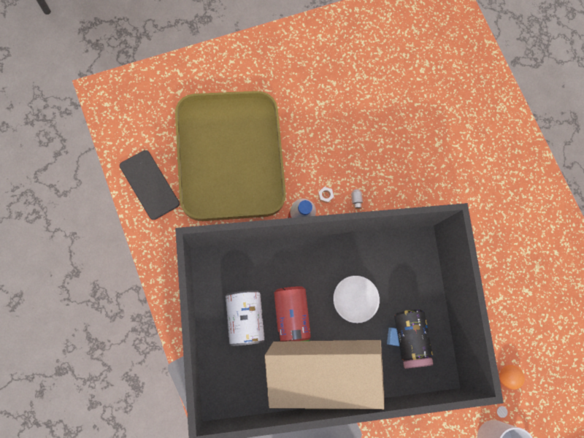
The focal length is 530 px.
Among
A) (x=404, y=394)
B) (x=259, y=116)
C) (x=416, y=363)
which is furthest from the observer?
(x=259, y=116)

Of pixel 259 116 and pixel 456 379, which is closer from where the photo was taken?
pixel 456 379

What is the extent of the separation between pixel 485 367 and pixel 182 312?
60.7 centimetres

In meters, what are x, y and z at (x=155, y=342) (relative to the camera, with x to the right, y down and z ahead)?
(-0.477, 0.428, 1.832)

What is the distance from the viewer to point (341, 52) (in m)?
1.330

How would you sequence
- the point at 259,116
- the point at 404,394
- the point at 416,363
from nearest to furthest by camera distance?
the point at 416,363 → the point at 404,394 → the point at 259,116

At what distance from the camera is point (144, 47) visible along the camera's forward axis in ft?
6.758

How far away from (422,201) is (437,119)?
0.717ft

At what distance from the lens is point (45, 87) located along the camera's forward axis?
6.515 feet

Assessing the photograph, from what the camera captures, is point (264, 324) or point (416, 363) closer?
point (416, 363)

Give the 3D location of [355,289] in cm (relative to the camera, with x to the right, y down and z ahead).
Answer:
(14.4, 16.1, 119.8)

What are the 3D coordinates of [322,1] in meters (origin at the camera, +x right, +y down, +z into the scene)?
(0.126, -0.901, 2.182)

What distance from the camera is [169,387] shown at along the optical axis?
1805mm

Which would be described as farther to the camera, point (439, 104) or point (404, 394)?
point (439, 104)

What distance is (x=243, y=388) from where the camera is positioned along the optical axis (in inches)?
44.59

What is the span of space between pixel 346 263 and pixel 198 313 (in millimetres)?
352

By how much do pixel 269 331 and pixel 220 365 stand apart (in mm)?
127

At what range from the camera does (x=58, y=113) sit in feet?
6.462

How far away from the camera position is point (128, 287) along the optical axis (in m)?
1.861

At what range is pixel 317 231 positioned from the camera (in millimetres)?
1154

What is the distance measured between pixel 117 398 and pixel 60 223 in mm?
649

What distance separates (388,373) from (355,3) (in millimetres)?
925

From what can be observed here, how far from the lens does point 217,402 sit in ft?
3.679
